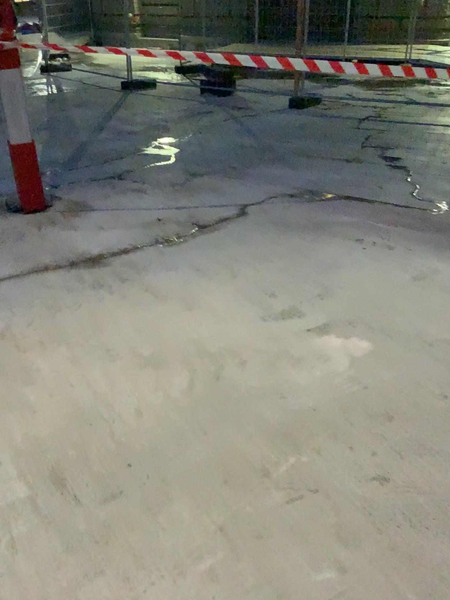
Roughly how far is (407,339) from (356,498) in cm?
107

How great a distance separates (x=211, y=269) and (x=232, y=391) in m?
1.21

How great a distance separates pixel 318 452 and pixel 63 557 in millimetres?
908

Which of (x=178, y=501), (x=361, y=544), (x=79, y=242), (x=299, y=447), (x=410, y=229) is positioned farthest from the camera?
(x=410, y=229)

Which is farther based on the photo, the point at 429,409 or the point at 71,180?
the point at 71,180

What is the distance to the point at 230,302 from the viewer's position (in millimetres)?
3090

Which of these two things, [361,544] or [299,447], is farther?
[299,447]

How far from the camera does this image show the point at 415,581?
5.22ft

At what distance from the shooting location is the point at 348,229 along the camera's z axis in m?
4.06

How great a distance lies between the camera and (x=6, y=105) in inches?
156

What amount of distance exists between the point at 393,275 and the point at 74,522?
2316mm

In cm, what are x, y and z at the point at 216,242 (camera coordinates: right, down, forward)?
(-6, -39, 385)

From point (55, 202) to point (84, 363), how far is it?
2.35 m

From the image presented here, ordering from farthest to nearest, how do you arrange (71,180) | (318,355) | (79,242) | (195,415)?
(71,180)
(79,242)
(318,355)
(195,415)

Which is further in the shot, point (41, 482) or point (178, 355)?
point (178, 355)

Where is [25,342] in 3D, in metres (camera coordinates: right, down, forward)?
(-0.94, 0.20, 2.70)

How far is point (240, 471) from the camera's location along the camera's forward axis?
1.96 metres

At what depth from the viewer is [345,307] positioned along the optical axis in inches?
119

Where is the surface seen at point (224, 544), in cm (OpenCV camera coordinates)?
(0, 72, 171)

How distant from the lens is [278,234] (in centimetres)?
398

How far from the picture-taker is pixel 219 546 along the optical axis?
170 cm

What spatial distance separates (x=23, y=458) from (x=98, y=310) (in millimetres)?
1097

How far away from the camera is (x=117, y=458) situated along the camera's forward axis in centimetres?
202
